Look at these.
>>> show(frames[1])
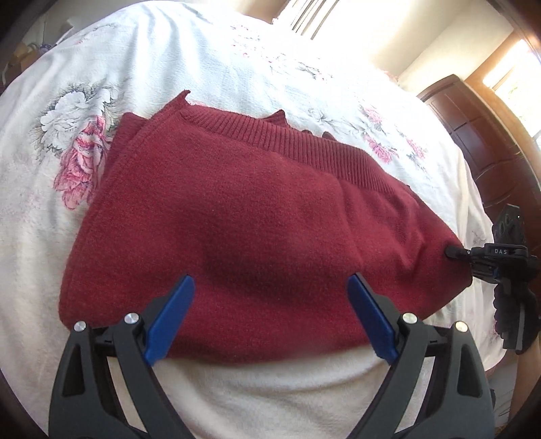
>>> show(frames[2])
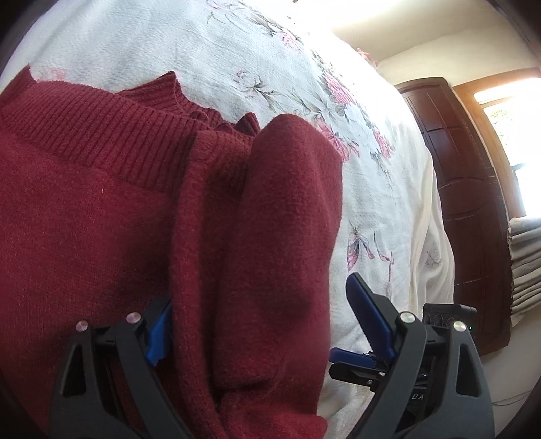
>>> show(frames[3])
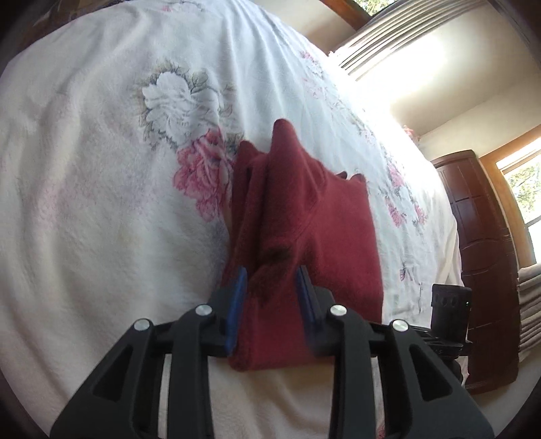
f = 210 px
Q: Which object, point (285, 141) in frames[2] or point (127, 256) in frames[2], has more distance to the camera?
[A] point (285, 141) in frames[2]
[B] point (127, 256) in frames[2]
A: A
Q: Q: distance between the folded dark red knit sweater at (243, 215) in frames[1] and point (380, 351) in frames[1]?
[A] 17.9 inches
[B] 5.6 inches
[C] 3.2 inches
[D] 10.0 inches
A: B
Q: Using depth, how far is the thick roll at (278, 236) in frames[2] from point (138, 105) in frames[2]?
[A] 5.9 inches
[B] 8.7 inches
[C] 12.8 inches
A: A
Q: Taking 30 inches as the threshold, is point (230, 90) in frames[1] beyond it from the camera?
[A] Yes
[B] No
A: B
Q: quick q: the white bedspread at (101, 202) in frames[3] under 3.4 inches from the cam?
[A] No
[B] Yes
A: A
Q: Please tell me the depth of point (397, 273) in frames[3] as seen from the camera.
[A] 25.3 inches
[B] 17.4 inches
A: B
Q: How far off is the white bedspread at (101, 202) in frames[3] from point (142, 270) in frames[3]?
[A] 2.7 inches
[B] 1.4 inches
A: A
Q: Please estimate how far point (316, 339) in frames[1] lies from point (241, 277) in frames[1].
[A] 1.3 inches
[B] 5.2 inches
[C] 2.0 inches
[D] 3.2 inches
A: D
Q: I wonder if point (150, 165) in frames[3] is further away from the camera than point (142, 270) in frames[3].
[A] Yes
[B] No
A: A
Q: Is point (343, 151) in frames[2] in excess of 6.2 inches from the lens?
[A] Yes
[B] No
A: A
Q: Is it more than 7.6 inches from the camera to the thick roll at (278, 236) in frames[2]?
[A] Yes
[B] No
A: B
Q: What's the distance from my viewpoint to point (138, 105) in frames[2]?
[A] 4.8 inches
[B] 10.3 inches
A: A
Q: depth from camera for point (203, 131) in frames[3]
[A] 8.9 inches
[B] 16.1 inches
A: A
